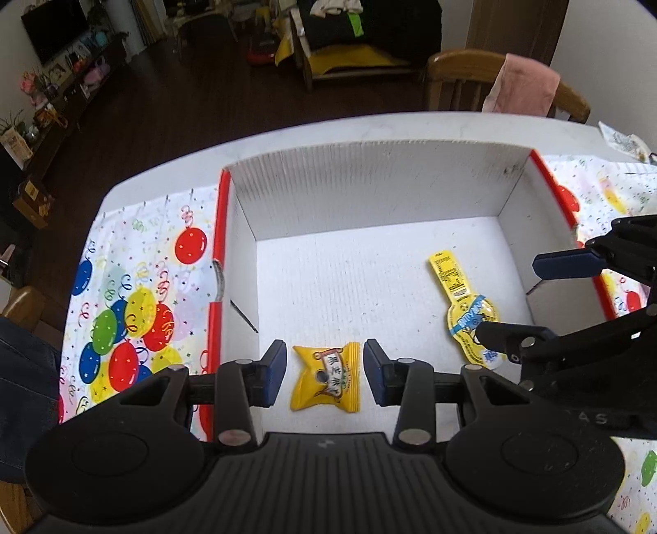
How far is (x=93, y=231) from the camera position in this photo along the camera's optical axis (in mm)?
347

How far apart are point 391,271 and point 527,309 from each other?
0.149 metres

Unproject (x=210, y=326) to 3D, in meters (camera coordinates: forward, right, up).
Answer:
(0.164, -0.065, -0.030)

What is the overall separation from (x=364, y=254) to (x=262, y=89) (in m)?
1.937

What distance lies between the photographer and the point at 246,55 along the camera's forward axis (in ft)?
6.893

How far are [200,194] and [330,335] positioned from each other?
0.789ft

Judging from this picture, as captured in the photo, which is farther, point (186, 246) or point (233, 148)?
point (233, 148)

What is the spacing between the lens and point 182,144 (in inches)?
60.94

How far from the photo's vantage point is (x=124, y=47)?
97.32 inches

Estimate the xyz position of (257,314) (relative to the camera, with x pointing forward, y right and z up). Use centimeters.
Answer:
(27.6, -6.2, -3.7)

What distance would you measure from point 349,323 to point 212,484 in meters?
0.229

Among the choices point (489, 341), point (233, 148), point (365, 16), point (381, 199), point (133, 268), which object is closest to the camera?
point (489, 341)

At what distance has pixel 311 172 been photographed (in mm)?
243

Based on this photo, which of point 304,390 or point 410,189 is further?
point 410,189

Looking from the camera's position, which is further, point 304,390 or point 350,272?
point 350,272

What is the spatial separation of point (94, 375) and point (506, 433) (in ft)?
1.197

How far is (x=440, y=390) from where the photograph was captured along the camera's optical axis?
0.092 meters

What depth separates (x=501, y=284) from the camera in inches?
10.84

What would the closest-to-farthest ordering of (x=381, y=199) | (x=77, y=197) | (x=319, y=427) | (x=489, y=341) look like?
(x=489, y=341) → (x=319, y=427) → (x=381, y=199) → (x=77, y=197)

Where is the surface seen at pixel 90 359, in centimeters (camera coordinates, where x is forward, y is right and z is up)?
(26.3, -26.5, -9.7)

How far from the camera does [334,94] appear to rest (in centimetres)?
163.0

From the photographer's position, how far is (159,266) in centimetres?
31.0

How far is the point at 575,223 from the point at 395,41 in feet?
5.629
